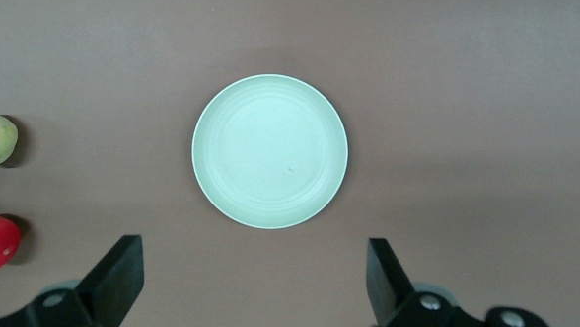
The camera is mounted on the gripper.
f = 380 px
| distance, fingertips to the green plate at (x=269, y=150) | 0.408 meters |
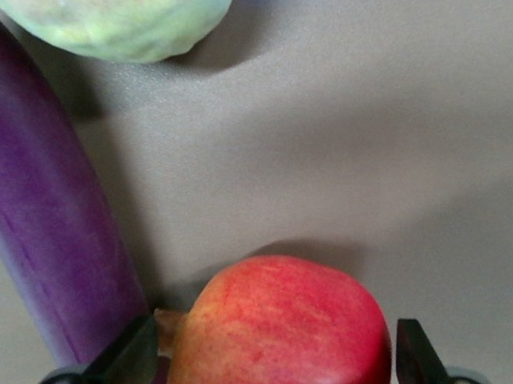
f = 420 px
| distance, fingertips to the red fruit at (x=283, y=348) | 0.045 meters |
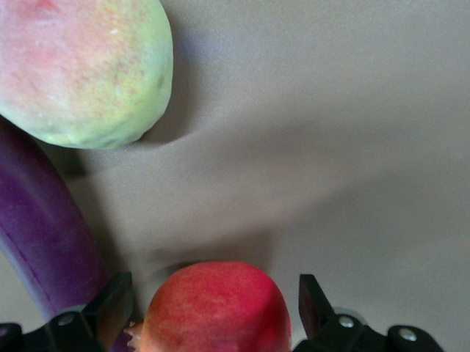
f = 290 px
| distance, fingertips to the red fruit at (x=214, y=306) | 0.040 meters |
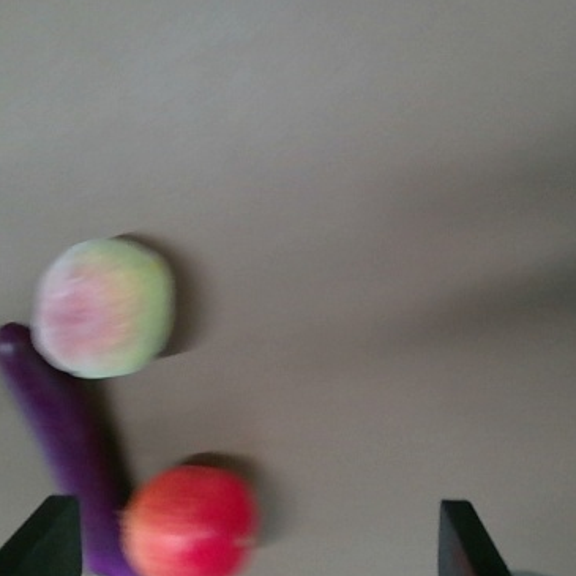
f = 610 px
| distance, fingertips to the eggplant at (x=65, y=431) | 0.263 meters |
